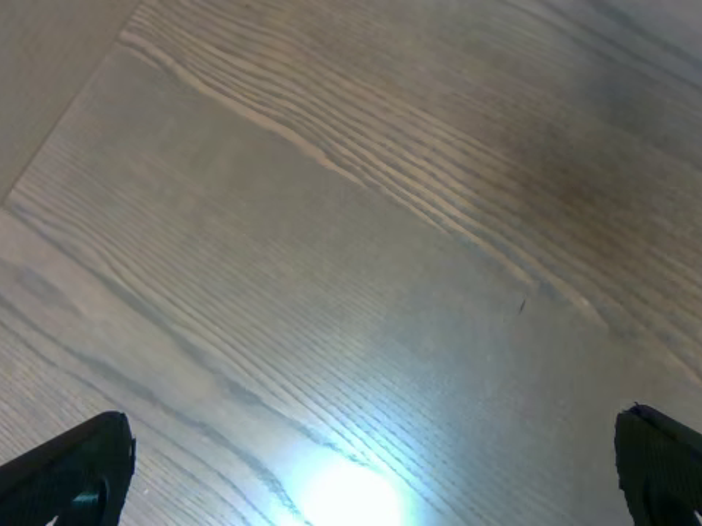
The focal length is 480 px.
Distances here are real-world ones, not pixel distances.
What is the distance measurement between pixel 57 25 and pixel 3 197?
168 millimetres

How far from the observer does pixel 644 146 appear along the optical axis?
34.5 cm

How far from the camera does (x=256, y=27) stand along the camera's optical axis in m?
0.44

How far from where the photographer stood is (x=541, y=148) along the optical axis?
363 millimetres

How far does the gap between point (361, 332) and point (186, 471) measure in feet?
0.60

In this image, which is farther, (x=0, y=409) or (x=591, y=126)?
(x=0, y=409)

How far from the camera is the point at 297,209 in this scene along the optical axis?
15.87 inches

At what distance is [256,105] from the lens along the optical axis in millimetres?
426

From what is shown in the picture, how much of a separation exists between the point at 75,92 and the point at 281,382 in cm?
34.2

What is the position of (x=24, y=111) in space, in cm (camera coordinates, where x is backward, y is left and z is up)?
(-44.8, 29.2, 13.6)

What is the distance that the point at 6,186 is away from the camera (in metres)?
0.47

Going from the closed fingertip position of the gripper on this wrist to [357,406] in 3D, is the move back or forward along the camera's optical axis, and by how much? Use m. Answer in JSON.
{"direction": "forward", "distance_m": 0.273}

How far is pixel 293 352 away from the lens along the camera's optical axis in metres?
0.39

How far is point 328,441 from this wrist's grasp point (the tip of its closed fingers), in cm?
29.5

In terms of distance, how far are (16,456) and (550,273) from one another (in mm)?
474

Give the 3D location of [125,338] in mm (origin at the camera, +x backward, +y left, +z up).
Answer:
(-423, 193, -65)

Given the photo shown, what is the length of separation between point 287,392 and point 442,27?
330 millimetres

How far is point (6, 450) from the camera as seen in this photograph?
17.04 inches

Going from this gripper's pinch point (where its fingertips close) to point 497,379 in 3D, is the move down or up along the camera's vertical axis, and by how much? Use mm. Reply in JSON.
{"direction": "down", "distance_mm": 53}

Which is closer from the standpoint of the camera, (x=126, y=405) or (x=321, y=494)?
(x=321, y=494)

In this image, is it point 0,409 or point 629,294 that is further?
point 0,409

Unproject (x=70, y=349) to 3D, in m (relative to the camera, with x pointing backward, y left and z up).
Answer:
(-0.433, 0.244, -0.076)

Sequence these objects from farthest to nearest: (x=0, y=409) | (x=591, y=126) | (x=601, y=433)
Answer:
(x=0, y=409)
(x=591, y=126)
(x=601, y=433)

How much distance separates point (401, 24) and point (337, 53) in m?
0.06

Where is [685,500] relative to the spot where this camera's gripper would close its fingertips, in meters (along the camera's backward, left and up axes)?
(0.025, -0.046, -0.004)

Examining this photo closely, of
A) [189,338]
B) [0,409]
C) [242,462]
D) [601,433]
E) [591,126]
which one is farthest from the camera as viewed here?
[0,409]

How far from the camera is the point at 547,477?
32.9 cm
